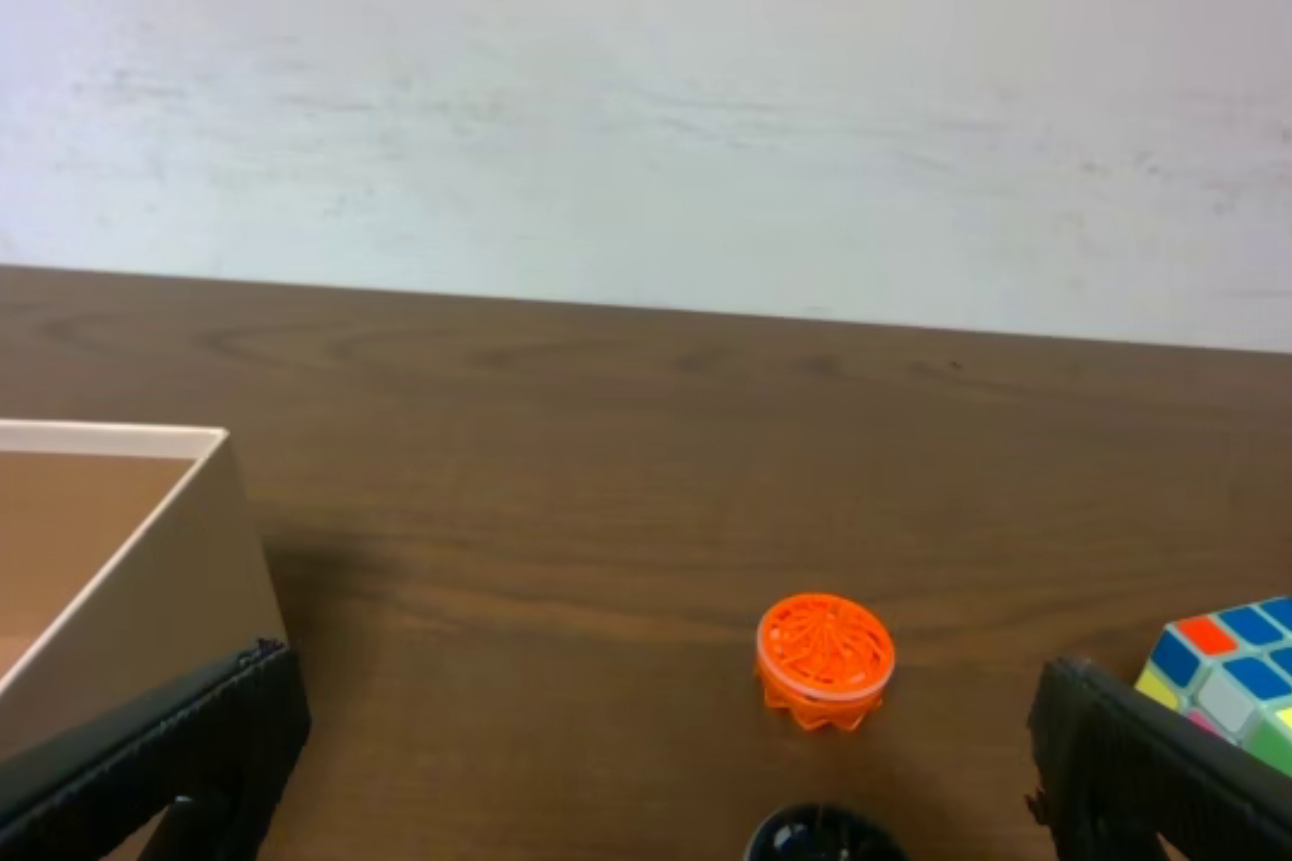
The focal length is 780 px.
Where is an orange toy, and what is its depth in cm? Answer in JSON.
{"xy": [825, 643], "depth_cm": 29.5}
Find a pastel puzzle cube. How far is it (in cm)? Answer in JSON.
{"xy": [1262, 677], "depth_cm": 24.7}
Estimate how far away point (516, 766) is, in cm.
27.0
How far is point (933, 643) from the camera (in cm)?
32.9
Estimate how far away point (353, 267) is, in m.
0.601
